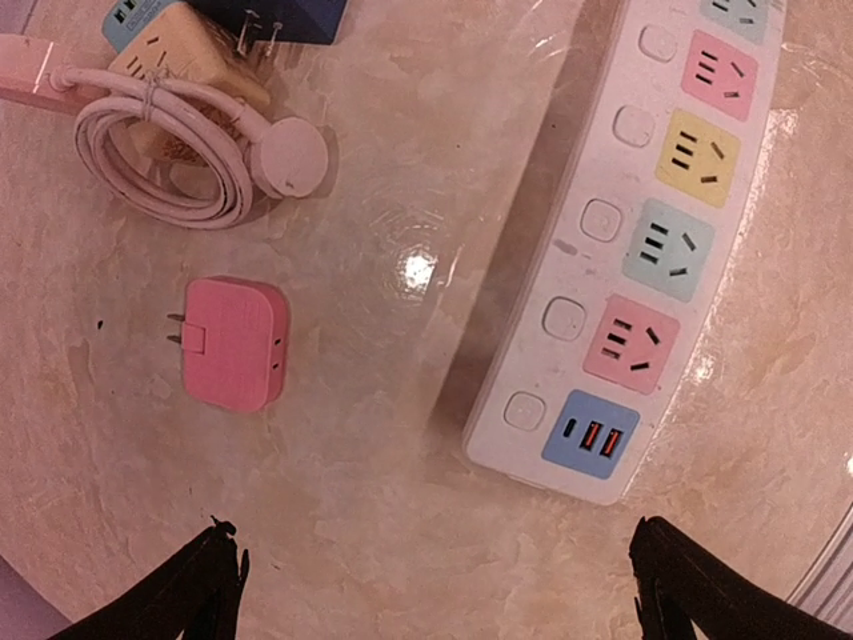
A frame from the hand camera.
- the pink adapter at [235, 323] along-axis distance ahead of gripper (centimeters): 13.5
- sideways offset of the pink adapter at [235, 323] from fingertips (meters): left: 0.096
